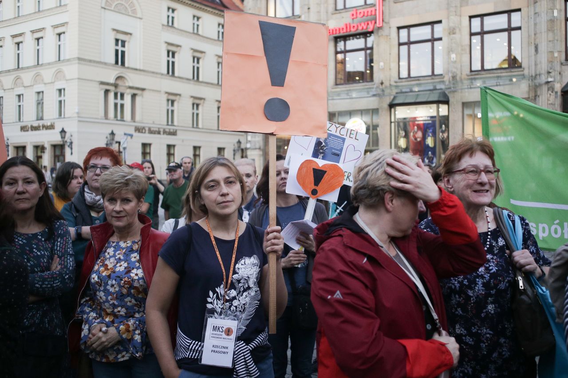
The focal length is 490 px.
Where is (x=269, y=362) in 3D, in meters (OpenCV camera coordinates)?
(-0.08, 0.93, 2.63)

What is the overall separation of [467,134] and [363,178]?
123 centimetres

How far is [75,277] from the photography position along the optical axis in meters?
3.17

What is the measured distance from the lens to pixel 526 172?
369 cm

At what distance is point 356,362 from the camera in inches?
68.4

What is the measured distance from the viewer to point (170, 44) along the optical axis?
41562 mm

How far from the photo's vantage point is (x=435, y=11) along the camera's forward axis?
2177 centimetres

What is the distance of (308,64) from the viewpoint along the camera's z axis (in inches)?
118

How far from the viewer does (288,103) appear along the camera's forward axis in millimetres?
2945

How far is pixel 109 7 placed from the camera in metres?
37.3

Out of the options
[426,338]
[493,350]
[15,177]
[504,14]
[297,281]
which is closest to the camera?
[426,338]

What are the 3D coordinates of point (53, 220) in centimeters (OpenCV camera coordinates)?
(-146, 20, 312)

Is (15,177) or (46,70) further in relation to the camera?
(46,70)

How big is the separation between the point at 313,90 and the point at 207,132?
1657 inches

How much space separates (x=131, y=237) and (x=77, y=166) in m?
2.31

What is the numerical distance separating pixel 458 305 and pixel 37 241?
7.97 ft

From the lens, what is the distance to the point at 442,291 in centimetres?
259

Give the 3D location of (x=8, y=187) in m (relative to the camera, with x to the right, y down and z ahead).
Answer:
(-1.69, -0.01, 3.03)

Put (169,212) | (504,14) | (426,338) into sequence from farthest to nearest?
(504,14)
(169,212)
(426,338)

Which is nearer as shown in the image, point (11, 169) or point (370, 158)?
point (370, 158)

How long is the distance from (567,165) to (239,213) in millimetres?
2974

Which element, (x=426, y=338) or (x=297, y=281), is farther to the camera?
(x=297, y=281)

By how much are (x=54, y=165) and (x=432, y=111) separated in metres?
28.2
